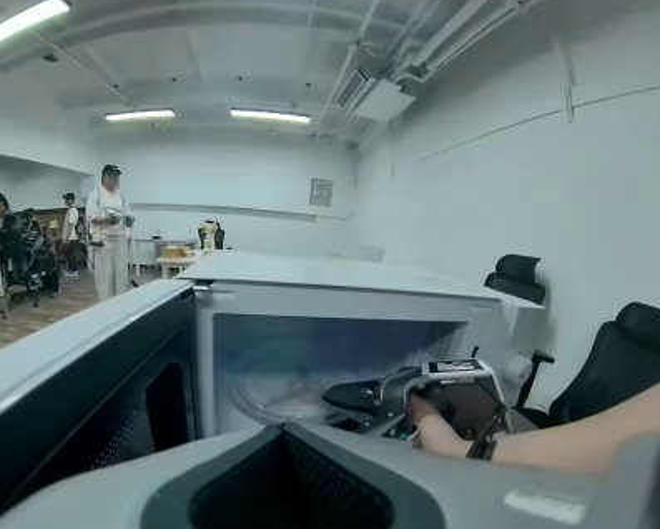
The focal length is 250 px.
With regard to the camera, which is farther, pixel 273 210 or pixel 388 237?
pixel 273 210

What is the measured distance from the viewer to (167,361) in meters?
0.119

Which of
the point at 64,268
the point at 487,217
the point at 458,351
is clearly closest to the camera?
the point at 458,351

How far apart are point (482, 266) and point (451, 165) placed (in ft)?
3.792

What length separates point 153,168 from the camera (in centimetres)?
427.7

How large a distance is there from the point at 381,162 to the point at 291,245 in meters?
2.440

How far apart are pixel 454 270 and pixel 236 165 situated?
4373 mm

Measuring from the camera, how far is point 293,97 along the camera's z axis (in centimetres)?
399.2

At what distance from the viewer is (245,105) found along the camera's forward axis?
4.086 metres

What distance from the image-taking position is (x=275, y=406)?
0.337 m

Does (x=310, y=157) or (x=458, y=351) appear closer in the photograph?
(x=458, y=351)

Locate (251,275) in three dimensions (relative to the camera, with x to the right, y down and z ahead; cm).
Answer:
(-6.9, 0.9, 21.5)

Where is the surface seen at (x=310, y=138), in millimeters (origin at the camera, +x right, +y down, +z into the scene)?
(-336, -2633, 5133)

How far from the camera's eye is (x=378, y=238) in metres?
4.179

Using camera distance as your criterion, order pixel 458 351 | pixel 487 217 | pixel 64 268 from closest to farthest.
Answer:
1. pixel 458 351
2. pixel 487 217
3. pixel 64 268

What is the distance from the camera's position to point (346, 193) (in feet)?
18.245

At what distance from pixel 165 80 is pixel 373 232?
13.985ft

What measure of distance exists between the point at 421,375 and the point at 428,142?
3453 mm

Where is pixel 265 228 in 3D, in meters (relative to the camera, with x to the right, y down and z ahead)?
(-1.346, -0.783, 5.232)

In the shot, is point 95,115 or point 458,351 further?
point 95,115

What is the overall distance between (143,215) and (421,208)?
5.123 m

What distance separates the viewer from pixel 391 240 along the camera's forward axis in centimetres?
378.1

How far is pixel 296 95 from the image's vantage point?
3952 millimetres
